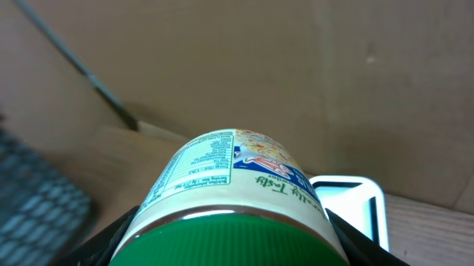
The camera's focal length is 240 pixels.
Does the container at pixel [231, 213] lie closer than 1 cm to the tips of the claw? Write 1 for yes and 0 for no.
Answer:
0
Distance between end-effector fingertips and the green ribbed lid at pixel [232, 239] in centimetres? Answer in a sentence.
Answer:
The straight-line distance between the gripper tips and the green ribbed lid at pixel [232, 239] is 4.0 cm.
